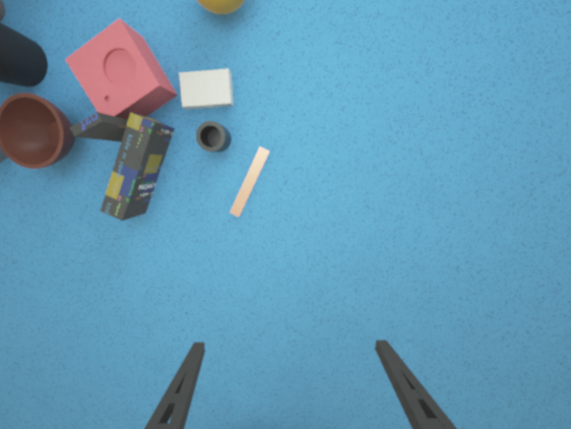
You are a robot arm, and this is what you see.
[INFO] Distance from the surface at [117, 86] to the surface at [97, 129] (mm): 57 millimeters
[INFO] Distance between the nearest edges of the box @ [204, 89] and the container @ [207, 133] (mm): 21 millimeters
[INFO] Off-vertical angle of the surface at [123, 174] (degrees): 90°
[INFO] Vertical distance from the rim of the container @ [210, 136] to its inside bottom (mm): 27 millimeters
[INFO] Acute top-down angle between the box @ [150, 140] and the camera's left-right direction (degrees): 67°
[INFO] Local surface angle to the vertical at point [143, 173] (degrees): 1°
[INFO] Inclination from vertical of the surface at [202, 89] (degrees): 90°
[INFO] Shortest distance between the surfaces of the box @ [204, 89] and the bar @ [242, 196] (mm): 60 millimeters
